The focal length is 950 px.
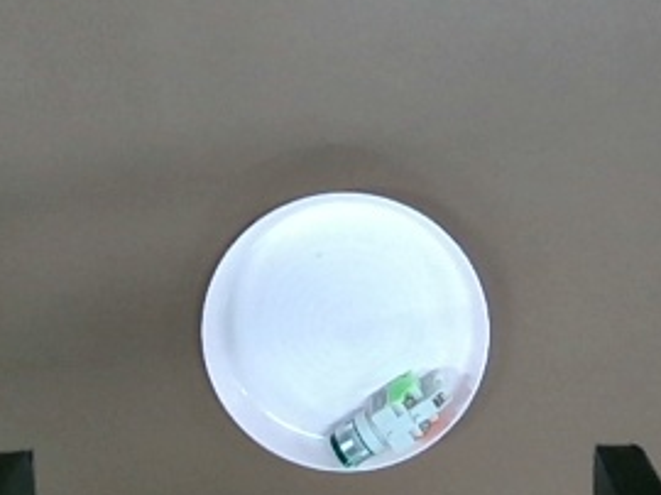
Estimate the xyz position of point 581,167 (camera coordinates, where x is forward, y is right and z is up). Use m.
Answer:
(0.605, 0.162, 0.051)

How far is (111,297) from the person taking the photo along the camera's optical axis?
640 millimetres

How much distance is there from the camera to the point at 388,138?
60.7 centimetres

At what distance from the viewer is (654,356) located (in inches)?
24.82

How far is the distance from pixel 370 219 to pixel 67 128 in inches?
8.06

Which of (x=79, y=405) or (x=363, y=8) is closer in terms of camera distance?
(x=363, y=8)

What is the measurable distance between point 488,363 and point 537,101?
176mm

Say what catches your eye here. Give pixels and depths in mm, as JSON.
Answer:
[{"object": "white plate", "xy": [319, 309], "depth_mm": 631}]

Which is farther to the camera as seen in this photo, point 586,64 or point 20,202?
point 20,202

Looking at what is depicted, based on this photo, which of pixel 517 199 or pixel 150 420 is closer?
pixel 517 199

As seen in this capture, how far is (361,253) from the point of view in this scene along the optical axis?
24.45 inches

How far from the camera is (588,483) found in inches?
25.68

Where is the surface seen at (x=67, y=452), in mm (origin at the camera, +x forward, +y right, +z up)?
(665, -175, -135)

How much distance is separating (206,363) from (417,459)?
0.154m

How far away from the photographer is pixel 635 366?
633 mm

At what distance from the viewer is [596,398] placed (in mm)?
639

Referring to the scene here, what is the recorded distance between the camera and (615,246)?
2.018ft

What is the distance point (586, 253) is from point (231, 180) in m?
0.236
